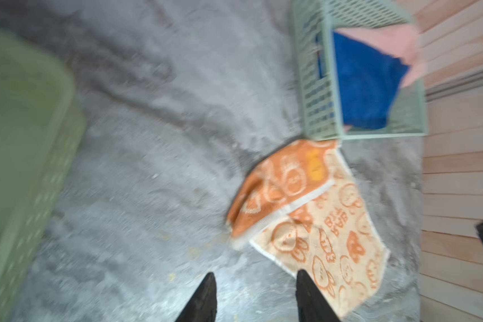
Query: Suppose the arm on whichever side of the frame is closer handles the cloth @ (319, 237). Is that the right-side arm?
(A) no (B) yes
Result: B
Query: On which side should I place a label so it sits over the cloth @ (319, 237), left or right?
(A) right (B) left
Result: A
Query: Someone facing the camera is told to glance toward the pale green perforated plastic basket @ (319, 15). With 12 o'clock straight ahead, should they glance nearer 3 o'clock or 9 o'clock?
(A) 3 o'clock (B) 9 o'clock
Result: B
